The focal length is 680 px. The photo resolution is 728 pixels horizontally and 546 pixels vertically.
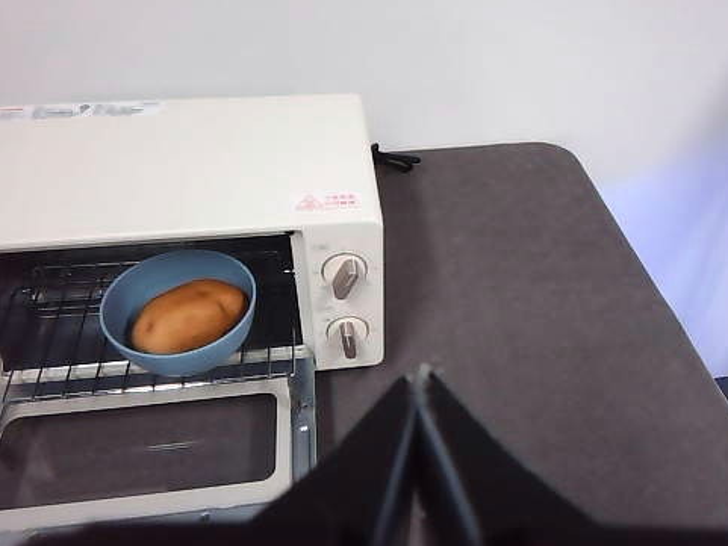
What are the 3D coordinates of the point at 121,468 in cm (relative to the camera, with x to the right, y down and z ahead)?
(-20.5, 16.6, 60.8)

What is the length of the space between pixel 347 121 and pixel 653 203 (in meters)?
0.696

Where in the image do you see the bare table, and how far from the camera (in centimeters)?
(532, 324), 72.6 centimeters

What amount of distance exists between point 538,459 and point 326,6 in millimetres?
566

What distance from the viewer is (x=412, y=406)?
11.3 cm

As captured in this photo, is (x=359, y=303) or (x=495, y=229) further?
(x=495, y=229)

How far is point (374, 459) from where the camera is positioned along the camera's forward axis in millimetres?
95

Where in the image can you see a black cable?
(397, 161)

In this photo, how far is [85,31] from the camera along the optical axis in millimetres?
807

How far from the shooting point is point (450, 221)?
0.855 metres

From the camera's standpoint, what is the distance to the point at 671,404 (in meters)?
0.647

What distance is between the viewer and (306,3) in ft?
2.658

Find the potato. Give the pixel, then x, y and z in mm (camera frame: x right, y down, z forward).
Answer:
[191,315], at (-140, 35, 574)

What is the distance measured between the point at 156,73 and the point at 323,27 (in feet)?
0.687

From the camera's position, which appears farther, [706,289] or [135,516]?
[706,289]

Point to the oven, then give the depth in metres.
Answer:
(155, 171), 0.578 metres

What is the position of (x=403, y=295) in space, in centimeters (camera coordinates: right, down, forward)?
(4.4, 2.5, 75.8)

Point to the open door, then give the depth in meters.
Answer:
(124,451), 0.619 meters

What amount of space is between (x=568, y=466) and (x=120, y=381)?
1.331 feet

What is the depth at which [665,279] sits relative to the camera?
126.9cm

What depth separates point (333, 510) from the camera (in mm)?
82

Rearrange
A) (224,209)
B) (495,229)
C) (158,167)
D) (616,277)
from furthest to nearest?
1. (495,229)
2. (616,277)
3. (158,167)
4. (224,209)
